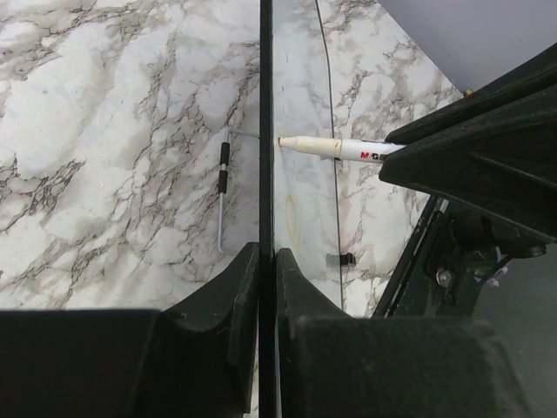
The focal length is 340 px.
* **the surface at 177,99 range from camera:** 40.4cm.
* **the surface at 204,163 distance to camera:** 39.9cm.
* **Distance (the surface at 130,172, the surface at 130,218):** 4.9cm.
